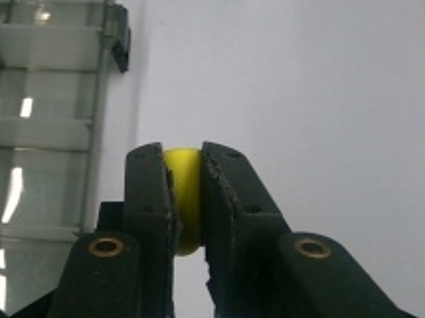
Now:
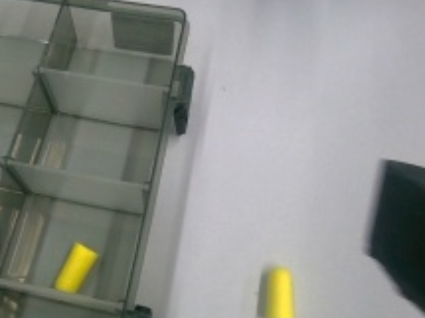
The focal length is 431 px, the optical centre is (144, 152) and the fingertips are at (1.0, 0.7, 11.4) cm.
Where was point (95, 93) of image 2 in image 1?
[35, 43]
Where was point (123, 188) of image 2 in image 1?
[70, 126]
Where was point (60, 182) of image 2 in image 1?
[13, 130]
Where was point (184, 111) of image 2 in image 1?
[122, 48]
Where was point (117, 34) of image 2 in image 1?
out of view
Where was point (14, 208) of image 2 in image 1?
out of view
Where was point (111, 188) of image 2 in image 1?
[60, 128]
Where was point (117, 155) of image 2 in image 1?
[67, 100]
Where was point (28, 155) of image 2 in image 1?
out of view
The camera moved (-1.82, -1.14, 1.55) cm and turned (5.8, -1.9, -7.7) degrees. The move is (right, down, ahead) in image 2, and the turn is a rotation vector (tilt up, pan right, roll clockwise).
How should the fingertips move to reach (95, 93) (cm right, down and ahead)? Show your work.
Match in image 1: (35, 43)
Lens distortion: small
Corrected for the turn = (35, 43) rotated by (-5.8, 1.9, 7.7) degrees = (64, 77)
Disparity in x = 64 - 95 = -31 px
Pixels from centre = 64 - 144 = -80 px
Depth = (focal length * move right - pixels from centre * move ahead) / disparity = (431 * (-1.82) - (-80) * 1.55) / (-31) = (-784.42 - (-124)) / (-31) = -660.42 / (-31) = 21.3 cm
Right of the camera = (x - centre x) * depth / focal length = (95 - 144) * 21.3 / 431 = -2.4 cm
Down from the camera = (y - centre y) * depth / focal length = (93 - 152) * 21.3 / 431 = -2.9 cm
From the fingertips = (right, down, depth) - fingertips = (-2.4, -2.9, 21.3) - (1.0, 0.7, 11.4) = (-3.4, -3.6, 9.9) cm
Between the fingers? no
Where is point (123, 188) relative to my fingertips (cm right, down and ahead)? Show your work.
Match in image 1: (70, 126)
Lens distortion: small
Corrected for the turn = (70, 126) rotated by (-5.8, 1.9, 7.7) degrees = (86, 161)
Disparity in x = 86 - 123 = -37 px
Pixels from centre = 86 - 144 = -58 px
Depth = (focal length * move right - pixels from centre * move ahead) / disparity = (431 * (-1.82) - (-58) * 1.55) / (-37) = (-784.42 - (-89.9)) / (-37) = -694.52 / (-37) = 18.8 cm
Right of the camera = (x - centre x) * depth / focal length = (123 - 144) * 18.8 / 431 = -0.9 cm
Down from the camera = (y - centre y) * depth / focal length = (188 - 152) * 18.8 / 431 = 1.6 cm
From the fingertips = (right, down, depth) - fingertips = (-0.9, 1.6, 18.8) - (1.0, 0.7, 11.4) = (-1.9, 0.9, 7.4) cm
Between the fingers? no
